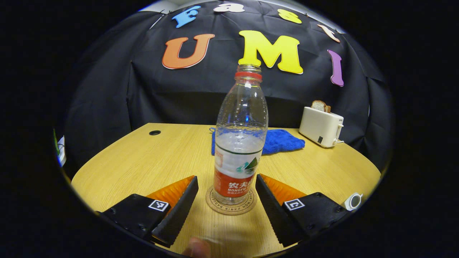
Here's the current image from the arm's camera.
[request] If some code reports x(the bottle near column 241, row 129) > x(the white toaster near column 321, row 125) for this photo, which way across the image, left or right, does its x-axis run?
[reply] left
[request] Seen from the camera, which direction should I sweep my arm to get from the white toaster near column 321, row 125 over to the bottle near column 241, row 129: left or right?
[reply] left
[request] Suppose the white toaster near column 321, row 125 and the bottle near column 241, row 129 were aligned directly in front of the lens, one behind the other. Which would hide the other, the bottle near column 241, row 129 or the white toaster near column 321, row 125?
[reply] the bottle
